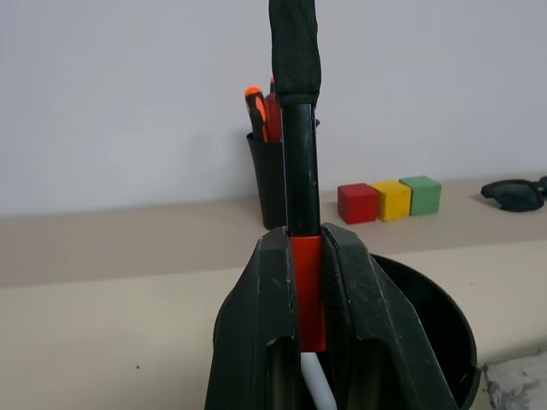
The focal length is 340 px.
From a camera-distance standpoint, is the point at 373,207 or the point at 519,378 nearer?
the point at 519,378

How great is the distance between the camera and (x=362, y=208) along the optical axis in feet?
1.366

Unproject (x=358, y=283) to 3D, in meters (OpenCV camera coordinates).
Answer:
(0.017, 0.015, 0.067)

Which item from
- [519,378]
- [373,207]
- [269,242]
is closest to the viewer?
[269,242]

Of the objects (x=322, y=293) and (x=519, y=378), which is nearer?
(x=322, y=293)

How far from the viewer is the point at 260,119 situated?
36.1 cm

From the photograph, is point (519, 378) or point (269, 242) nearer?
point (269, 242)

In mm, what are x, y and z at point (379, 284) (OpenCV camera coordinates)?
(21, 15, 68)

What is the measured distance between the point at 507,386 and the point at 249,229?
0.296 metres

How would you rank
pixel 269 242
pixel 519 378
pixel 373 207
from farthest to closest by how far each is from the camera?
pixel 373 207, pixel 519 378, pixel 269 242

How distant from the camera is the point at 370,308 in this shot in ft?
0.202

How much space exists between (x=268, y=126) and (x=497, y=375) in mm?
285

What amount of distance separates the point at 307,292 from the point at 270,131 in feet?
0.960

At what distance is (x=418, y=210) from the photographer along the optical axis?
1.413 feet

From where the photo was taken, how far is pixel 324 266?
0.290 ft

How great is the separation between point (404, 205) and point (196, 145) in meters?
0.292

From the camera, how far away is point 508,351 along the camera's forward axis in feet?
0.734

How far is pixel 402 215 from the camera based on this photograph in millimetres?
428

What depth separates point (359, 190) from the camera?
0.425 metres

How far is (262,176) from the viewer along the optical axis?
15.36 inches

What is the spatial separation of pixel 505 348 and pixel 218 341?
24.6cm

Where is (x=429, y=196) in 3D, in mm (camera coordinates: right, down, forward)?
(198, -13, 427)

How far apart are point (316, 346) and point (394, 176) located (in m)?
0.471
